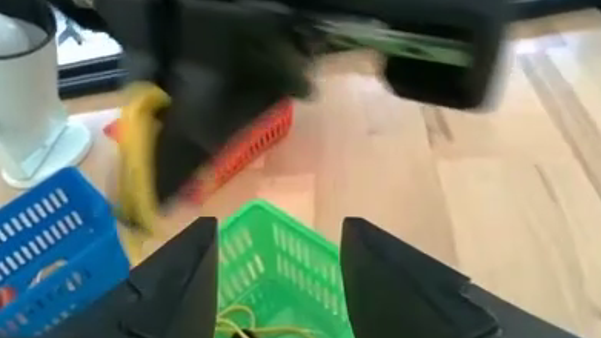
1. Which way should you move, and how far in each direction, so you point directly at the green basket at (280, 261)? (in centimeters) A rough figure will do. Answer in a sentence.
In its own frame, the gripper should go toward the green basket by 2cm to the right and 13cm down.
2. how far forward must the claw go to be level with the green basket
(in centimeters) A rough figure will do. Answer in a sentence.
Counting only the direction the gripper points, the green basket is ahead of the jaw tips by 19cm.
